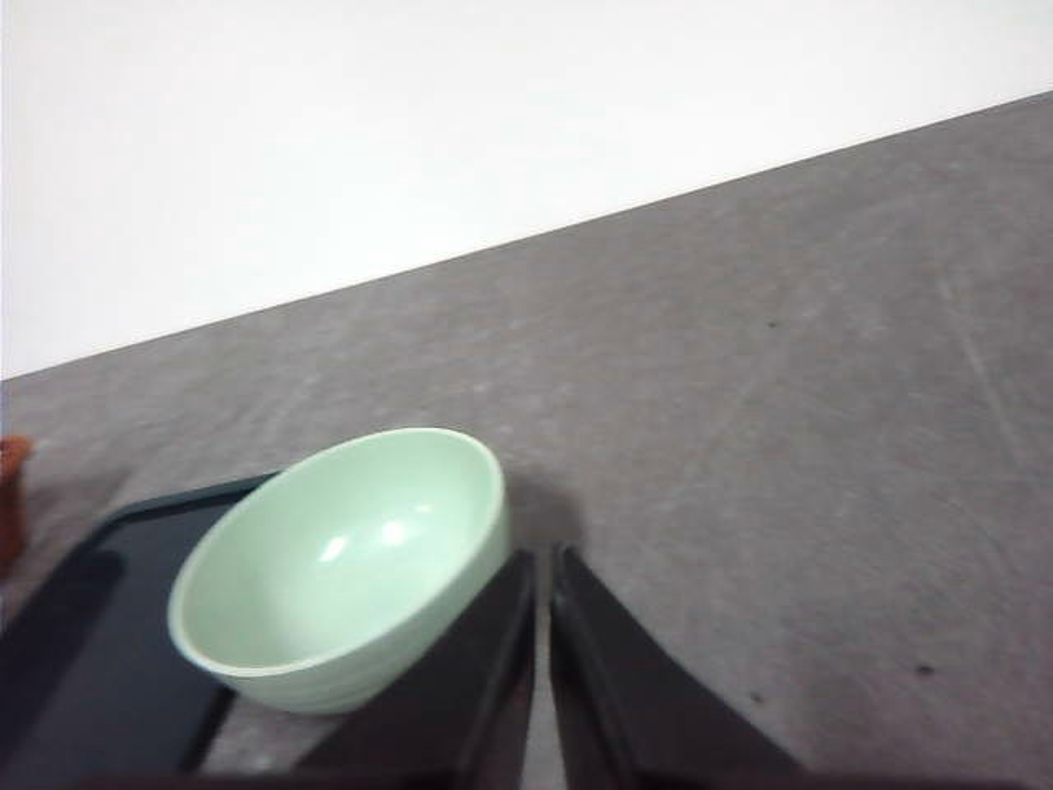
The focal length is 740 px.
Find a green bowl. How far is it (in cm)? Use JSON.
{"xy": [331, 576], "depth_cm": 36.0}
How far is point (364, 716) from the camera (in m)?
0.076
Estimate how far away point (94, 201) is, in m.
0.730
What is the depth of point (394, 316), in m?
0.653
